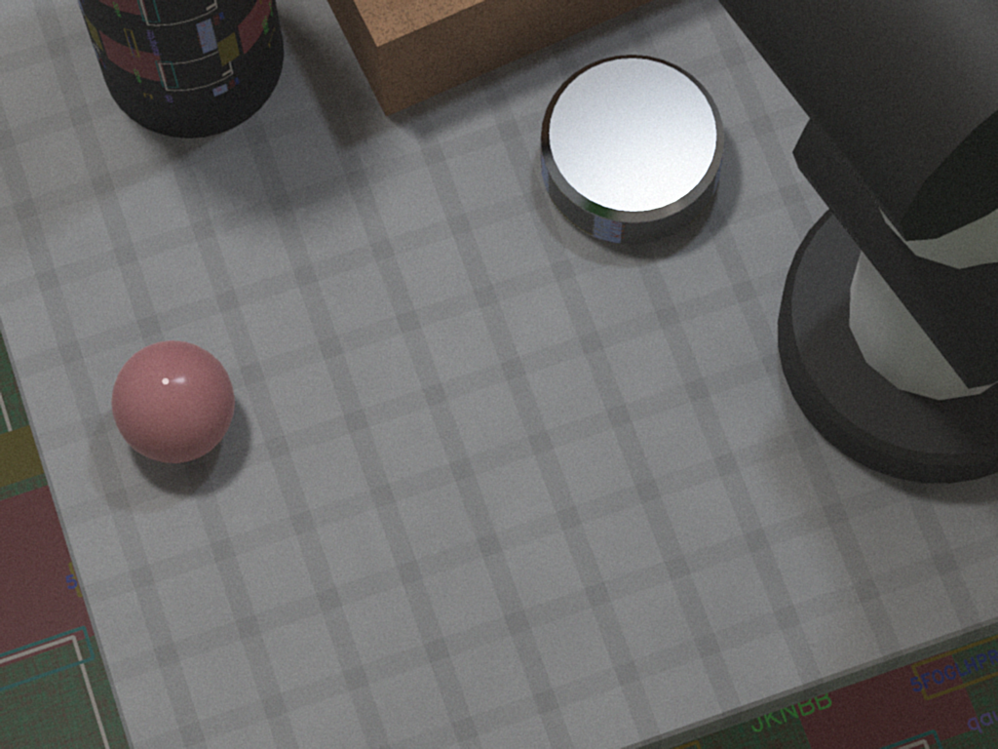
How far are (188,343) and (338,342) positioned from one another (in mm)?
77

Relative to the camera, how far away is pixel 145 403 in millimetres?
1230

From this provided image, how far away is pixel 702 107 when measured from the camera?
129.4 centimetres

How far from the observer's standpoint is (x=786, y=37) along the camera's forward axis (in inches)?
33.89

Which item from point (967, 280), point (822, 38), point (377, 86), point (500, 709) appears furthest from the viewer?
point (377, 86)

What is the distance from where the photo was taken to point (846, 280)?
4.146 feet

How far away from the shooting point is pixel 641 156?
128.6 centimetres

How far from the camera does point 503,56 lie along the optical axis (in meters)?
1.331

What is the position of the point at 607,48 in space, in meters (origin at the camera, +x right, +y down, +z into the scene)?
(0.052, -0.157, 1.343)

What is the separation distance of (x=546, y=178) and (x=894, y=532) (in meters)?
0.229

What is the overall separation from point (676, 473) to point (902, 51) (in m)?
0.466

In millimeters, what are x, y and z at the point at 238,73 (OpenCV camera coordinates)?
(-120, -139, 1286)

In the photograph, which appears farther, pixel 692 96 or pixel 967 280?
pixel 692 96

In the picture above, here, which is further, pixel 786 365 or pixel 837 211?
pixel 786 365

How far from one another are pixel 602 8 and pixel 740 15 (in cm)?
46.1

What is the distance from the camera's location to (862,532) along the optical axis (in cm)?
126.0

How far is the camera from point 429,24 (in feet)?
4.154
